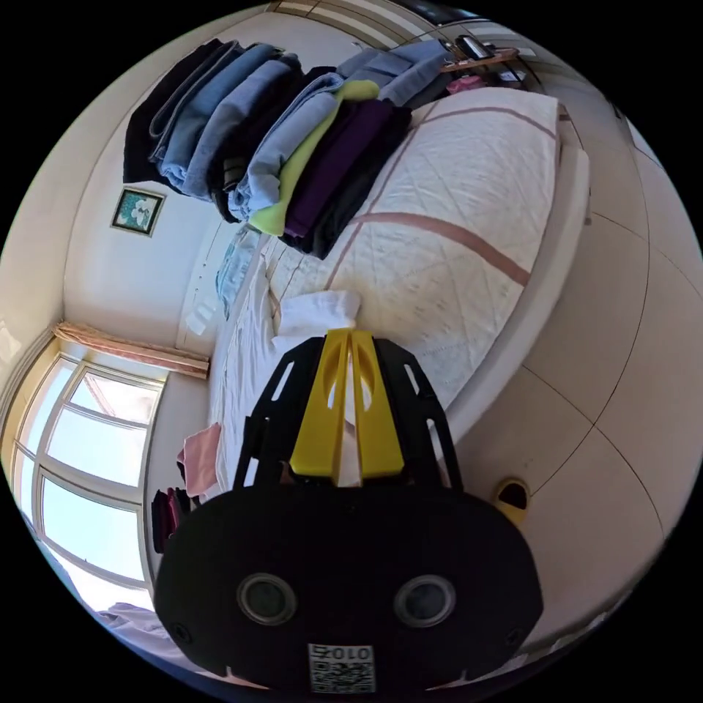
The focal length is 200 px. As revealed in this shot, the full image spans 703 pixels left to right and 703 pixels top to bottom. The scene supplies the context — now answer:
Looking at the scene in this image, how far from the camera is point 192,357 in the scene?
5.998 ft

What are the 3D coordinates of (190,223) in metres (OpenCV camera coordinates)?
(-1.451, -1.218, 1.256)

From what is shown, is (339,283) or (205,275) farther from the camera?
(205,275)

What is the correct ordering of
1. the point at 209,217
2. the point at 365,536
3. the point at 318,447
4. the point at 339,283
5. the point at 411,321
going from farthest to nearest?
1. the point at 209,217
2. the point at 339,283
3. the point at 411,321
4. the point at 318,447
5. the point at 365,536

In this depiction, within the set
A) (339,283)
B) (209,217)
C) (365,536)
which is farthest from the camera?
(209,217)

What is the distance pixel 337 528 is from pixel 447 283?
0.173m

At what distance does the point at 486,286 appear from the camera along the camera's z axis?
13.1cm

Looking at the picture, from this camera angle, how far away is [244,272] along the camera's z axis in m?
1.406

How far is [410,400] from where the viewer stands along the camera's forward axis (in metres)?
0.079

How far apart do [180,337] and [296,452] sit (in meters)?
2.532

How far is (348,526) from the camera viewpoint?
0.137 ft

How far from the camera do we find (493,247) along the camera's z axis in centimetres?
12.4

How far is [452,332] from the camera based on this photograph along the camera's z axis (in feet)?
0.485

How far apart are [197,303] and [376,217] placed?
2.203 m

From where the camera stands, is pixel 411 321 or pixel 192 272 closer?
pixel 411 321

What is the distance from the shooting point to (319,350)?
0.104 m

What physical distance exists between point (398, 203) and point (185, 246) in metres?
2.137

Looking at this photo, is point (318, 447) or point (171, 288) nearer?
point (318, 447)

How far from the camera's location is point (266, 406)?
0.251 feet

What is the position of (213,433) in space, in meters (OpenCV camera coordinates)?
(-0.556, 0.296, 0.688)

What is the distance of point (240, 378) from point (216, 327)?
67.21 inches

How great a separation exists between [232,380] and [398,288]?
2.731ft

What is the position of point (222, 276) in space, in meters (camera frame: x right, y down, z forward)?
(-1.114, -0.718, 1.494)
